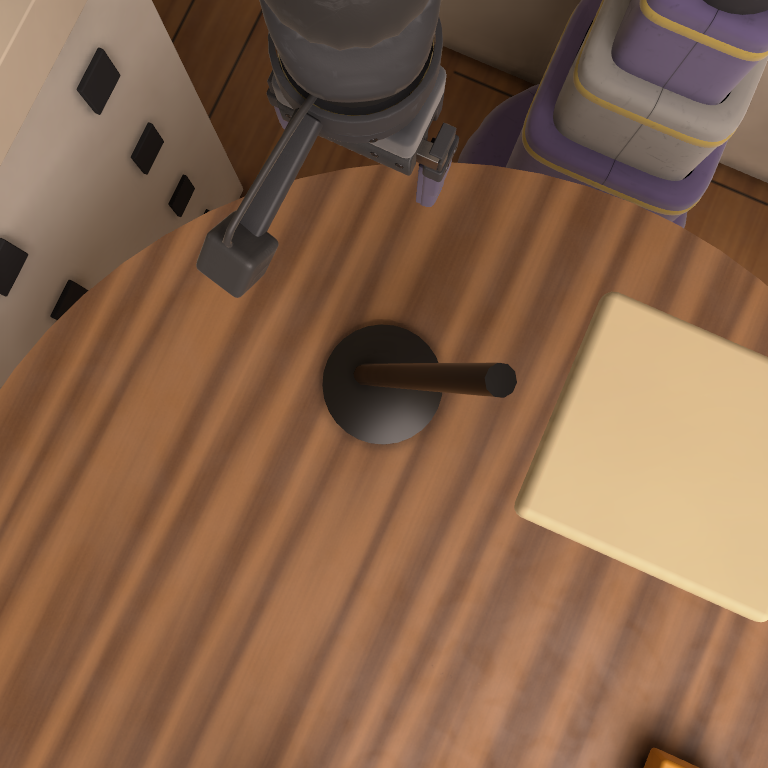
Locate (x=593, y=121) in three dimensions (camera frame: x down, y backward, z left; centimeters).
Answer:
(-32.6, -91.4, -26.0)

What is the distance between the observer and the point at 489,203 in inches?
27.97

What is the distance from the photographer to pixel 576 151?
974mm

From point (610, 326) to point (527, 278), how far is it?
1.070ft

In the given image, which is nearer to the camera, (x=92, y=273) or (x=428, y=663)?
(x=428, y=663)

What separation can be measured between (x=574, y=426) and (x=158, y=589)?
0.450 m

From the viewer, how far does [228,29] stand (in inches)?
60.42

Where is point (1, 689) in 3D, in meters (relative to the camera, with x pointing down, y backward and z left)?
(0.273, -0.657, 0.341)

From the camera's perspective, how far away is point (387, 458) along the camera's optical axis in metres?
0.682

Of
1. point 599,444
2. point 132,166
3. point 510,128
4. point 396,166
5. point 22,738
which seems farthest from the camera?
point 510,128

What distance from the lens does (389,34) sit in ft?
0.789

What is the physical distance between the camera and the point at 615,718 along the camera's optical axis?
0.658 meters

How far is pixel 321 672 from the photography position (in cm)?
66.1

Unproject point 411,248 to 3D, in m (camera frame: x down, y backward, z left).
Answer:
(-0.130, -0.705, -0.026)

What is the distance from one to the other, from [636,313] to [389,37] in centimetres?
20.7

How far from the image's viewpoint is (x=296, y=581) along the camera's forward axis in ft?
2.196

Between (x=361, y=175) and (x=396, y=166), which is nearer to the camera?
(x=396, y=166)

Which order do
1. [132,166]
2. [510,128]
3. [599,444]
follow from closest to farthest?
1. [599,444]
2. [132,166]
3. [510,128]

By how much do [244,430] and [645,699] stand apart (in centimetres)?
43.7

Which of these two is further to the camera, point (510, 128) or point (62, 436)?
point (510, 128)

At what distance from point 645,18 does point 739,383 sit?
0.536 m

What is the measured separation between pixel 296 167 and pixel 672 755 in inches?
23.73

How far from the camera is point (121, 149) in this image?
968mm
